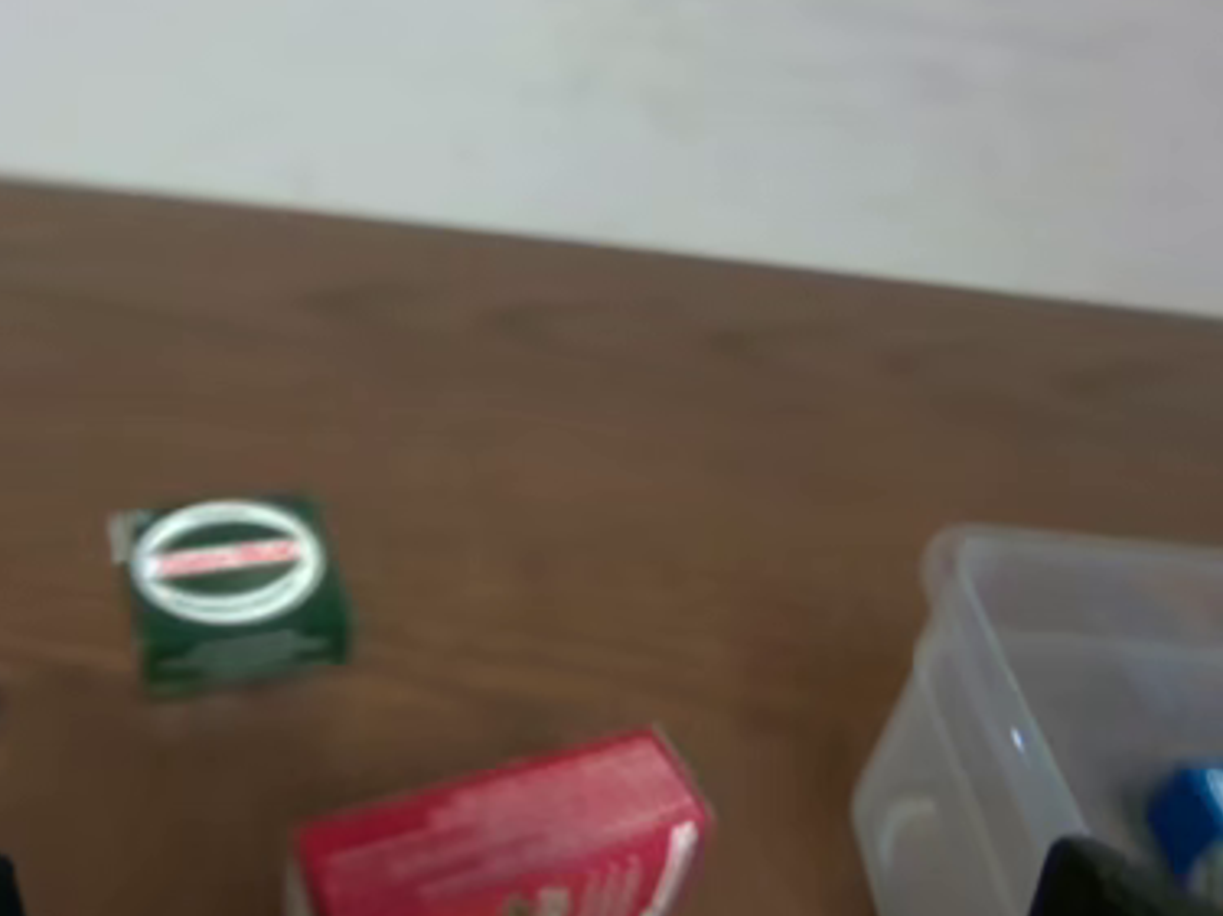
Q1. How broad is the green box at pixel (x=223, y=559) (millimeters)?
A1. 61 millimeters

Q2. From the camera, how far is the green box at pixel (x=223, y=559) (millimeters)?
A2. 331 millimeters

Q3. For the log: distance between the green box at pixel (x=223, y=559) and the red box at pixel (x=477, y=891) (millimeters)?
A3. 162 millimeters

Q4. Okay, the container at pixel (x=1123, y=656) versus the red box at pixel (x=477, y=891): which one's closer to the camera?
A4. The red box

